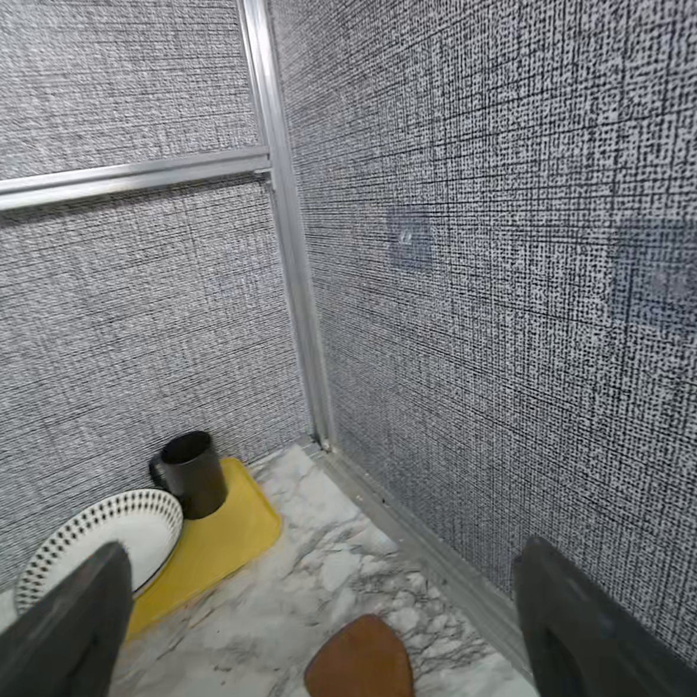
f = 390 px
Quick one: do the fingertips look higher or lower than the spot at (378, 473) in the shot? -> lower
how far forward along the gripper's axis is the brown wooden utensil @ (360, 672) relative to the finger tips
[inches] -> ~5.8 inches
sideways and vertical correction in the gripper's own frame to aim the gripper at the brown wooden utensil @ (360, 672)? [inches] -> 1.5 inches right and 13.7 inches down
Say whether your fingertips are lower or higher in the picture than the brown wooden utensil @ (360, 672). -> higher
